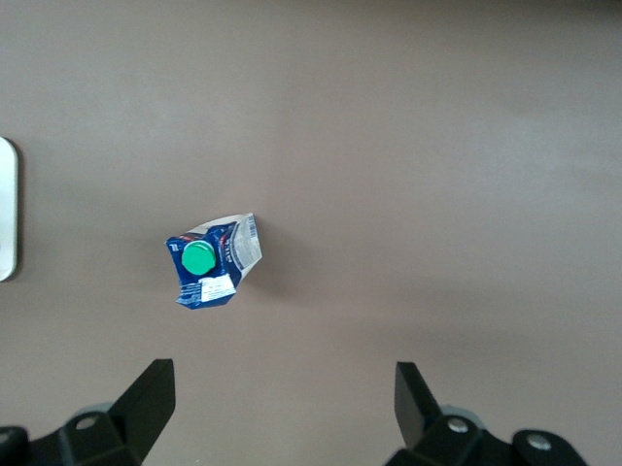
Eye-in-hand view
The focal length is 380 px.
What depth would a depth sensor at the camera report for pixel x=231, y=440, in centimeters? Approximately 61.5 centimeters
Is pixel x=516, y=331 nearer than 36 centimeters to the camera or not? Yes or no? No
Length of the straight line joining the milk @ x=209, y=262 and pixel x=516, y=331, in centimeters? Approximately 49.7 centimeters
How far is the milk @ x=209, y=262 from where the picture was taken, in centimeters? Approximately 37.7 centimeters
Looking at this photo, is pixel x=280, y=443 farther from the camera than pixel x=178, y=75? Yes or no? Yes
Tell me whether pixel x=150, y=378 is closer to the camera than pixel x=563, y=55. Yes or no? Yes
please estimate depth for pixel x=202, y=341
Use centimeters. Approximately 59.1 centimeters
